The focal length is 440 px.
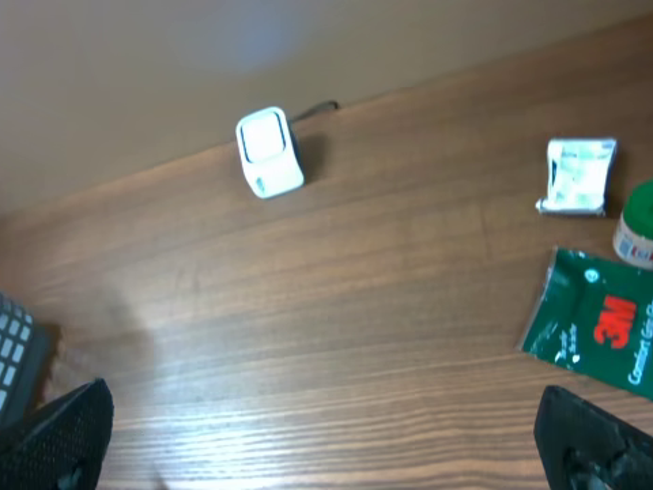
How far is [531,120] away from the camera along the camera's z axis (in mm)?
667

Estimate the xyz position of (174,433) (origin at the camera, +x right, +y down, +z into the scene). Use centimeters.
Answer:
(-19.9, 24.7, 57.6)

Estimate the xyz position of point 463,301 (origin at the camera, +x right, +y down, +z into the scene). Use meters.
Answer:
(0.170, 0.070, 0.548)

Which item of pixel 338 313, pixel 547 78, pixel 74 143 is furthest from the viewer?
pixel 74 143

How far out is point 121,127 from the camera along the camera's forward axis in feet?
2.74

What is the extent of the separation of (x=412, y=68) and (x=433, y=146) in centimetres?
16.4

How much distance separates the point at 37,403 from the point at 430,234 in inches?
25.71

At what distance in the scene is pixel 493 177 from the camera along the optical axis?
0.63m

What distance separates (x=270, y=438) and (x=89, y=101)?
0.66m

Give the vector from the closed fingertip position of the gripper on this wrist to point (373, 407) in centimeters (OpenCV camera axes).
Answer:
(5.5, 15.4, 41.7)

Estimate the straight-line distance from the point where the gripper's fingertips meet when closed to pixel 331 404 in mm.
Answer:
463

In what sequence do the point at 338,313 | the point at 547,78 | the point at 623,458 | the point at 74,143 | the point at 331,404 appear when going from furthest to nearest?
the point at 74,143
the point at 547,78
the point at 338,313
the point at 331,404
the point at 623,458

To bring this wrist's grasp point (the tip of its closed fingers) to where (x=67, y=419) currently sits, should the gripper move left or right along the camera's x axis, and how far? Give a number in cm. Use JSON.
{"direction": "left", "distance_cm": 4.6}

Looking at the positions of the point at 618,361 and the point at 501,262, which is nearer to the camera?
the point at 618,361

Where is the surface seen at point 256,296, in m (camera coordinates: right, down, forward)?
(-0.104, 0.076, 0.655)

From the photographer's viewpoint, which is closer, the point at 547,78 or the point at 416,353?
the point at 416,353

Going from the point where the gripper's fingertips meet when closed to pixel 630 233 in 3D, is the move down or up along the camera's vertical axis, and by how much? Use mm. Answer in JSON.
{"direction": "up", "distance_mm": 47}

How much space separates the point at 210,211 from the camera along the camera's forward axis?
78.9 cm

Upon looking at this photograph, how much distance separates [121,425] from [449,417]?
0.44 meters

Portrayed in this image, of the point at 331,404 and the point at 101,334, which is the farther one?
the point at 101,334

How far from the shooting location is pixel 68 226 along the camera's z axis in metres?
0.90

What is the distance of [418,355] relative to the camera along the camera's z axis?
52.9 centimetres

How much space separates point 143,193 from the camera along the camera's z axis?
34.67 inches

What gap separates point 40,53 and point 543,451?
2.845 ft

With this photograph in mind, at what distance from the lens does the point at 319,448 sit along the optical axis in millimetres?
508

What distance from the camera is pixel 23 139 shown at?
0.84 meters

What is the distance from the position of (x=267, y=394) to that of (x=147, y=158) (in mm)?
581
